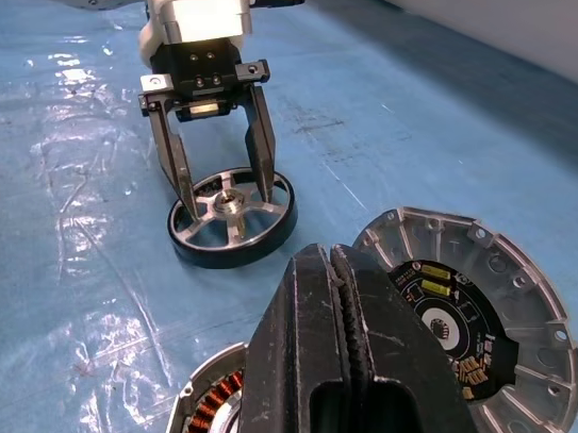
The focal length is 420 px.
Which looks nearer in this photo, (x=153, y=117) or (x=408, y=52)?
(x=153, y=117)

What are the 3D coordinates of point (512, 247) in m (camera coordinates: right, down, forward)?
(0.066, 0.009, 0.125)

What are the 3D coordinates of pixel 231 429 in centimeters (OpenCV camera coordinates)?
(-2.4, 9.0, 17.5)

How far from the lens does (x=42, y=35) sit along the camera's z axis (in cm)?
50.5

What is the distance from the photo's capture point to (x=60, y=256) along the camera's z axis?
0.260 m

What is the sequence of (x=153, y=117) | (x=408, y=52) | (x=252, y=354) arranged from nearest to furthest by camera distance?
(x=252, y=354) → (x=153, y=117) → (x=408, y=52)

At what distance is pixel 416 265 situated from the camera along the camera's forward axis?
0.158m

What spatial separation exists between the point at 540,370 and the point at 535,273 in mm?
30

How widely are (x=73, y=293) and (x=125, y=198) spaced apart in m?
0.087

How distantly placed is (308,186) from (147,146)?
14.3 cm

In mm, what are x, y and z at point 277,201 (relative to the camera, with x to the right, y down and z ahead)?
(-8, -11, 297)

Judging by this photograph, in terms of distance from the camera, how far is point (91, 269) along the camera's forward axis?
25.5 cm

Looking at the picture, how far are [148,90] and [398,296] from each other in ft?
0.709

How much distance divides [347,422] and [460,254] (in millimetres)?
92

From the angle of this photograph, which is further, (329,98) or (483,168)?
(329,98)

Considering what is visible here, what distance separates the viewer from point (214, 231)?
28.2 cm

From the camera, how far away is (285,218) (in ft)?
0.904

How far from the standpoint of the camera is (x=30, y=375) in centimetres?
20.4

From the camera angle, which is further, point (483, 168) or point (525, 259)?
point (483, 168)

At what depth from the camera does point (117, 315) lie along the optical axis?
0.769 ft

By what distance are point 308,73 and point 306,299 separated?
46.2 centimetres

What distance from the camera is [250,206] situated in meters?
0.285

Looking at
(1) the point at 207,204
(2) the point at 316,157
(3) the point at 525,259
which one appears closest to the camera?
(3) the point at 525,259
